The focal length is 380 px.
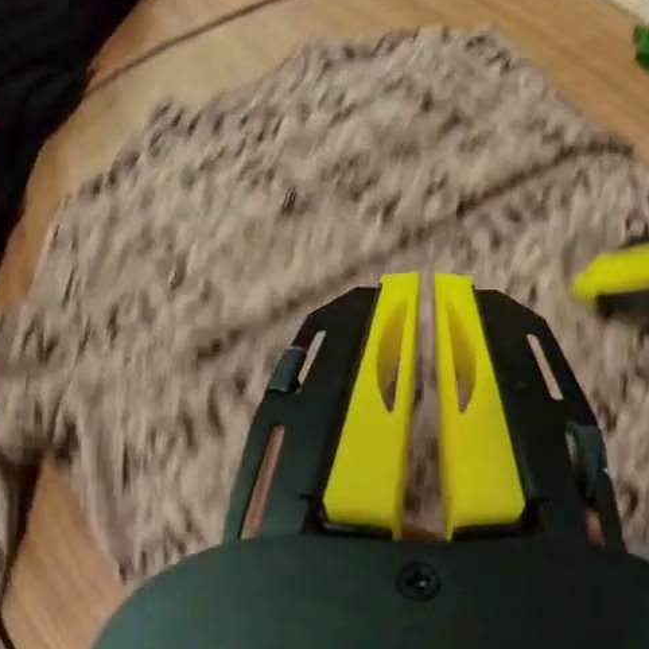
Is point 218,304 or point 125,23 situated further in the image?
point 125,23

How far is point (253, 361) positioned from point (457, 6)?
2.665 feet

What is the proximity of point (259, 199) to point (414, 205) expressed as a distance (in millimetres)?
196

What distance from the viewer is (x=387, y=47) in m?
0.540

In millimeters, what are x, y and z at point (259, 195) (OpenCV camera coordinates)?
(-88, -162, 476)

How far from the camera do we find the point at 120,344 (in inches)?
17.23

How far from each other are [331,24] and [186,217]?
0.488 metres

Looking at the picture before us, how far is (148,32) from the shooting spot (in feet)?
2.293

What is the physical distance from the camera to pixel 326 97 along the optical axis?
1.717ft

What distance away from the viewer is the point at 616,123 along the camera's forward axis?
0.444 m

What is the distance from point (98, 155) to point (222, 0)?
497 mm

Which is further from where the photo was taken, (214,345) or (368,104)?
(368,104)

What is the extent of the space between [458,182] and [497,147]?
83 mm

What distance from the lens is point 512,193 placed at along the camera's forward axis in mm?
422

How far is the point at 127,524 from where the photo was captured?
14.60 inches

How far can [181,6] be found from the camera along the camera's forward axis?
0.727 metres

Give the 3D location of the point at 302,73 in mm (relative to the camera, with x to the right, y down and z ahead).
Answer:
(-55, -404, 546)

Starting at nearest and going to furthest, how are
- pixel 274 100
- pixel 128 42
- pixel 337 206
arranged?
1. pixel 337 206
2. pixel 274 100
3. pixel 128 42

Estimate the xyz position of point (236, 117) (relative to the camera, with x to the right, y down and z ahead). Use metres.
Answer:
(-0.148, -0.307, 0.533)

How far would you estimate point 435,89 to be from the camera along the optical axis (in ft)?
1.558

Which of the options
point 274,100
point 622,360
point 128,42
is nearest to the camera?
point 622,360

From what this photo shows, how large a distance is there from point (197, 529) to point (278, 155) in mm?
462

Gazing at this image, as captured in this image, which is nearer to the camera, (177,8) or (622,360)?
(622,360)
